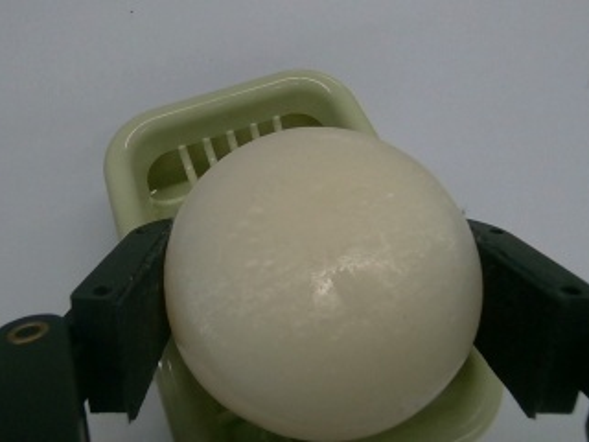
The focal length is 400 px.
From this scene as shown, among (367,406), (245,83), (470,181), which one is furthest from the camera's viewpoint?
(470,181)

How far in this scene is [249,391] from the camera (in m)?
0.068

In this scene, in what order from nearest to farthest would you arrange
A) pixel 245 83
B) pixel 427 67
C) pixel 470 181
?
pixel 245 83 < pixel 470 181 < pixel 427 67

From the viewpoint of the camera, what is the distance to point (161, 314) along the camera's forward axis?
0.080 metres

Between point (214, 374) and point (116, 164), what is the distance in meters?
0.078

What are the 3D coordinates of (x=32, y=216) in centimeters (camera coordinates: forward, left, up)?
(14.4, 9.9, 0.2)

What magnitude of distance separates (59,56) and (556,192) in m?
0.219

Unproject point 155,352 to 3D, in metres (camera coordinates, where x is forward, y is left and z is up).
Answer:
(0.077, 0.028, -0.026)

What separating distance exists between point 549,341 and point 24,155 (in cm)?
18.0

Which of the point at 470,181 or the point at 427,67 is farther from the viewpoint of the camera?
the point at 427,67

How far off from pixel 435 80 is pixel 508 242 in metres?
0.118

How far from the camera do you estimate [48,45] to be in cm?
17.6

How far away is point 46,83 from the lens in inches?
6.60

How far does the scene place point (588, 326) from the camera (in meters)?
0.069

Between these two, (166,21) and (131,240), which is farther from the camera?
(166,21)

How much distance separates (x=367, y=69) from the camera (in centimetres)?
18.2

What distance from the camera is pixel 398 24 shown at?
0.634 feet

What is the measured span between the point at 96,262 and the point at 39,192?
0.039 meters

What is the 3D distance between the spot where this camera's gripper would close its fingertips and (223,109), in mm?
55

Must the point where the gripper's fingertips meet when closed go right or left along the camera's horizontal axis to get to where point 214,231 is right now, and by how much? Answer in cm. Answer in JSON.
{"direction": "left", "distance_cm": 1.8}

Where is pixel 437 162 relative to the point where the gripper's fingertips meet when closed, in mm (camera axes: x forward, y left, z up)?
(51, -55, 31)

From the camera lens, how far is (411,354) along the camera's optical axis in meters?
0.069

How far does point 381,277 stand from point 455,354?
21mm

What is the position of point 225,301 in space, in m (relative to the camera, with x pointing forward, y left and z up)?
(0.070, 0.012, -0.014)

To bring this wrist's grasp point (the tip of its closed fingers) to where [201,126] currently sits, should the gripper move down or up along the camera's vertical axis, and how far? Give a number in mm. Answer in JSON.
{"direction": "up", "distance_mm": 40}

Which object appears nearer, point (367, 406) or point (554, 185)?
point (367, 406)

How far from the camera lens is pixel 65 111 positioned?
16.3 centimetres
